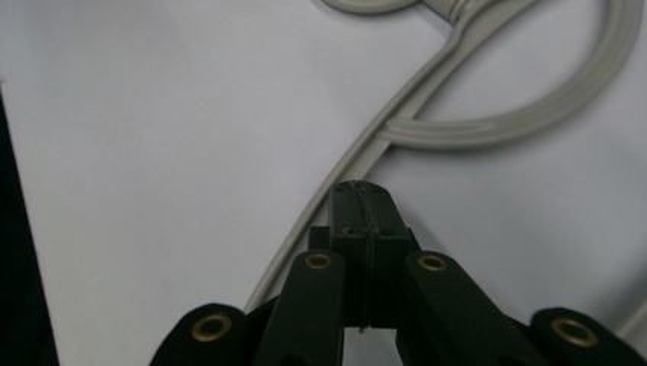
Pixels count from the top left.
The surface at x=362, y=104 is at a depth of 5.0 inches.
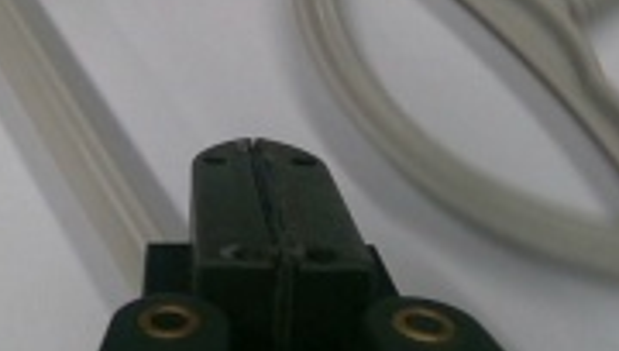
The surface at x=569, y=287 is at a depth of 6.0 inches.
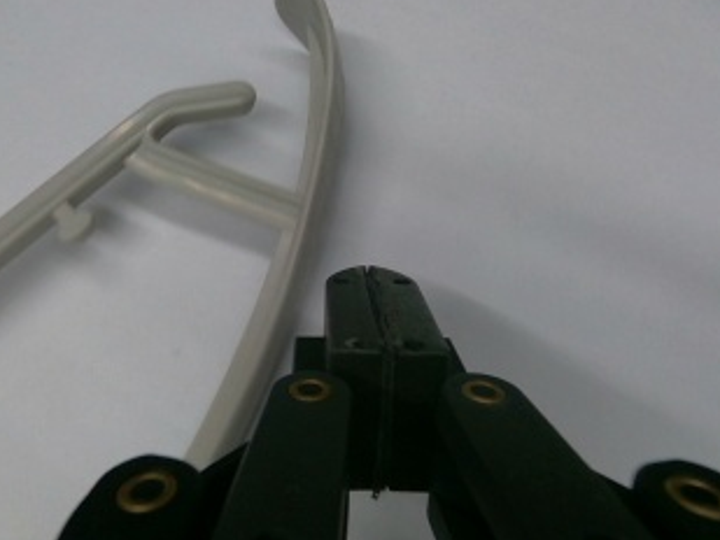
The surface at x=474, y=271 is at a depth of 5.6 inches.
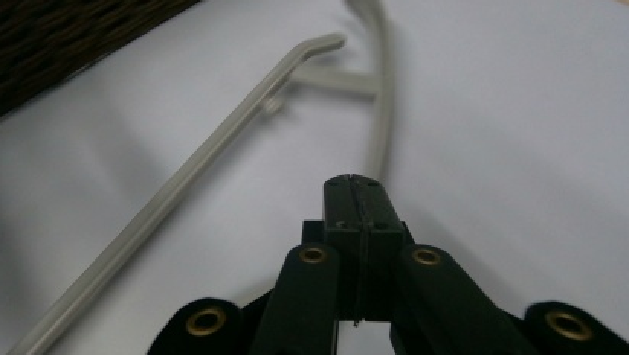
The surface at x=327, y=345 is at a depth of 1.9 inches.
